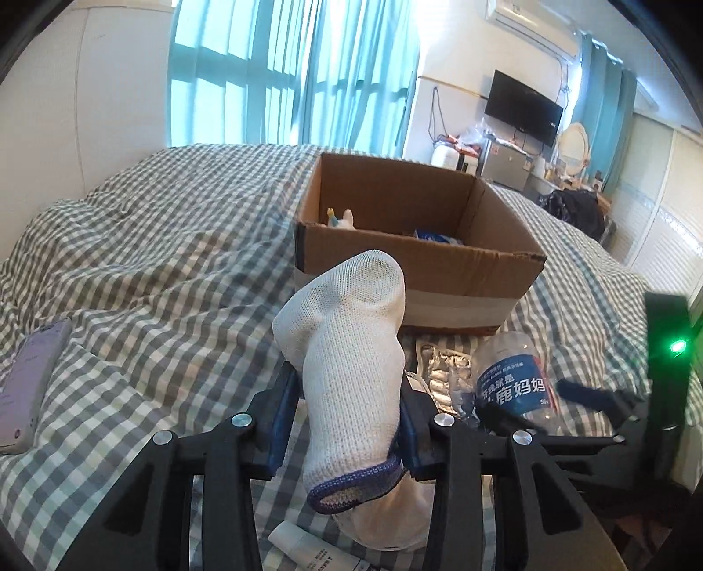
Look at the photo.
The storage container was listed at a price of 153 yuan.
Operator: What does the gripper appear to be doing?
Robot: Picking up a white knitted item
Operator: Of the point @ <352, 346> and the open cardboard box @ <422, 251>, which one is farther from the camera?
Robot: I think the open cardboard box.
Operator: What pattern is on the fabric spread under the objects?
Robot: A checked pattern
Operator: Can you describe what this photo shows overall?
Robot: A black gripper holds a white knitted item with a blue edge above a bed-like surface covered in fabric. An open cardboard box, a phone, a tube and a container with a blue label are on the fabric. Curtains, a wall-mounted screen and an air conditioner are in the background.
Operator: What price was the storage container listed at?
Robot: It was listed at 153 yuan.
